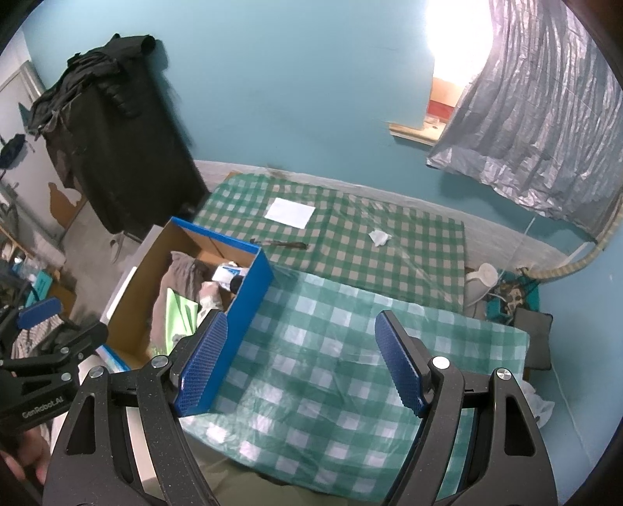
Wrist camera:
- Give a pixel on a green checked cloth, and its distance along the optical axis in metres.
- (331, 350), 0.392 meters
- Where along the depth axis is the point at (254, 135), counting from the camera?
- About 0.919 meters
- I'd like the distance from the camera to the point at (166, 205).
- About 1.114 meters
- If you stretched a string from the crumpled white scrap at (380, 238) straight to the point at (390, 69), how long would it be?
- About 0.600 meters
